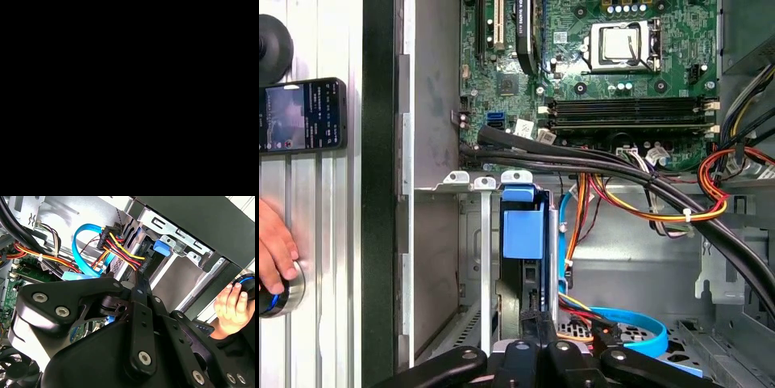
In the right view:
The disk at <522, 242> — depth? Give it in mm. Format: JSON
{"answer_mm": 174}

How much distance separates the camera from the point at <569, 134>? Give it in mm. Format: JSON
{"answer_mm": 296}

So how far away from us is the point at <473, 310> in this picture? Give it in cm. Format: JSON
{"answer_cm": 29.8}

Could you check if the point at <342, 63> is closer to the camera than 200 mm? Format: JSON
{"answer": false}

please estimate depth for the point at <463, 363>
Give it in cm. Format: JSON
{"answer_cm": 10.0}

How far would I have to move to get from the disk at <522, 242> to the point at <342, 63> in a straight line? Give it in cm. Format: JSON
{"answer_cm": 32.3}

